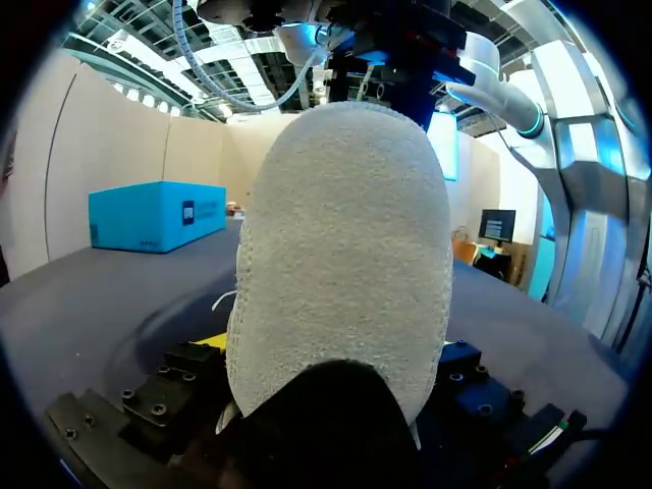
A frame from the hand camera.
The picture puts the surface at [445, 121] at a depth of 1481 mm.
Looking through the camera, the surface at [193, 233] is about 450 mm away.
Seen from the camera, of the surface at [216, 274] and the surface at [236, 89] the further one is the surface at [236, 89].
From the viewpoint of this photo, the surface at [232, 324] is 65 mm away.
Straight-line distance, the surface at [216, 274] to the surface at [232, 324]: 241 mm.
Between the surface at [472, 272] and the surface at [480, 116], the greater distance from the camera belongs to the surface at [480, 116].
